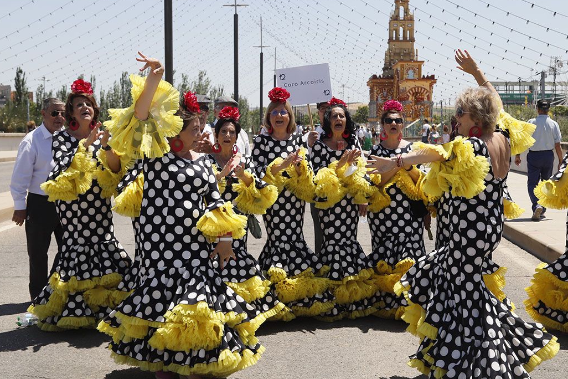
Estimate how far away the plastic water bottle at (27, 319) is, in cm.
621.9
